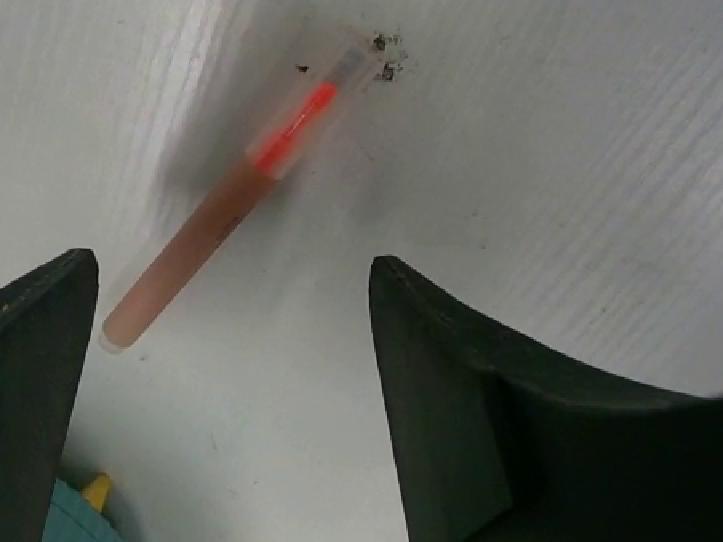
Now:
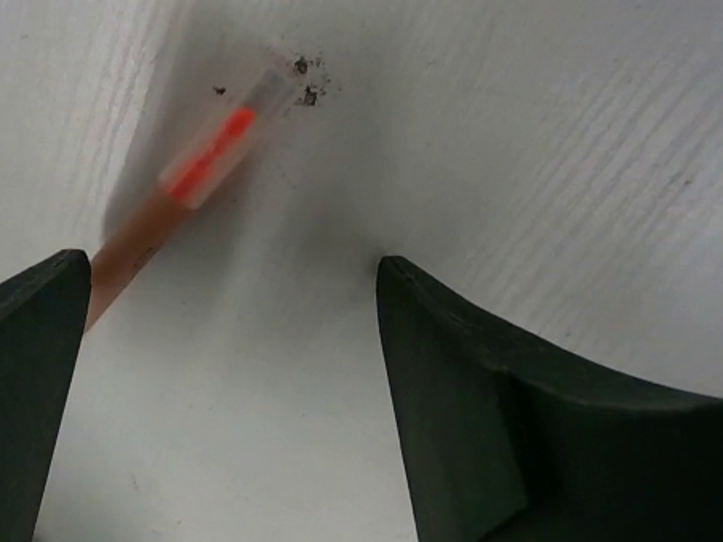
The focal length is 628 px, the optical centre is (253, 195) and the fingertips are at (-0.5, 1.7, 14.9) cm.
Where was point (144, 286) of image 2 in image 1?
[227, 256]
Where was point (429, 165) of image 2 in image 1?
[502, 136]
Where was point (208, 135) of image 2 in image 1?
[292, 109]
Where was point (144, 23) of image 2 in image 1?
[232, 6]
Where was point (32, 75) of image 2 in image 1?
[128, 57]
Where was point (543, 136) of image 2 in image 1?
[615, 106]
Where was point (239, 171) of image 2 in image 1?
[320, 144]
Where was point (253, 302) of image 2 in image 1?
[330, 270]
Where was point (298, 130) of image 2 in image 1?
[376, 104]
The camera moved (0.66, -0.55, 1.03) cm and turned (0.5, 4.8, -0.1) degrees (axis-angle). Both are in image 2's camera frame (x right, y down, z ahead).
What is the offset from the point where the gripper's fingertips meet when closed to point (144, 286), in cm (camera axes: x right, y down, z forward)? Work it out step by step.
Same point in image 1: (227, 256)
Lens distortion: small
With the camera's turn undone = (227, 256) rotated by (-0.5, -4.8, 0.1) degrees = (174, 262)
Parallax in x = 174 - 144 = 30 px
Pixels from centre = 174 - 253 = -79 px
Depth = (focal length * move right - pixels from centre * move ahead) / parallax = (628 * 0.66 - (-79) * 1.03) / 30 = (414.48 - (-81.37)) / 30 = 495.85 / 30 = 16.5 cm
Right of the camera = (x - centre x) * depth / focal length = (144 - 253) * 16.5 / 628 = -2.9 cm
Down from the camera = (y - centre y) * depth / focal length = (286 - 195) * 16.5 / 628 = 2.4 cm
From the fingertips = (right, down, depth) - fingertips = (-2.9, 2.4, 16.5) - (-0.5, 1.7, 14.9) = (-2.4, 0.7, 1.6) cm
Between the fingers? maybe
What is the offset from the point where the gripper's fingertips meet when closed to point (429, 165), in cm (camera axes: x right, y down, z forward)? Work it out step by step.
Same point in image 1: (502, 136)
Lens distortion: small
With the camera's turn undone = (502, 136) rotated by (-0.5, -4.8, 0.1) degrees = (443, 144)
Parallax in y = 144 - 165 = -21 px
Pixels from centre = 144 - 195 = -51 px
Depth = (focal length * move down - pixels from centre * move ahead) / parallax = (628 * (-0.55) - (-51) * 1.03) / (-21) = (-345.4 - (-52.53)) / (-21) = -292.87 / (-21) = 13.9 cm
Right of the camera = (x - centre x) * depth / focal length = (429 - 253) * 13.9 / 628 = 3.9 cm
Down from the camera = (y - centre y) * depth / focal length = (165 - 195) * 13.9 / 628 = -0.7 cm
From the fingertips = (right, down, depth) - fingertips = (3.9, -0.7, 13.9) - (-0.5, 1.7, 14.9) = (4.4, -2.4, -1.0) cm
Between the fingers? no
